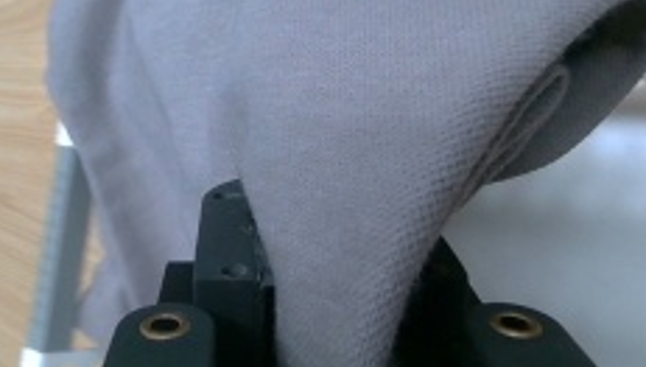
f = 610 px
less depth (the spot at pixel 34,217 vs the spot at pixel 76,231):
The spot at pixel 76,231
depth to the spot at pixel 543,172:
8.2 in
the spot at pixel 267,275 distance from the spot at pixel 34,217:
12.3 in
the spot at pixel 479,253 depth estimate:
8.5 in
